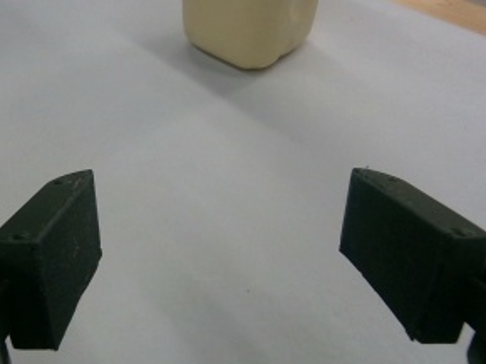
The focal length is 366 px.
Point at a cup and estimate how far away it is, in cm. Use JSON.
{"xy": [247, 27], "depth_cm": 24.2}
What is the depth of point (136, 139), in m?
0.235
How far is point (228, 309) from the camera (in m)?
0.168
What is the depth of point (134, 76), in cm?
27.6
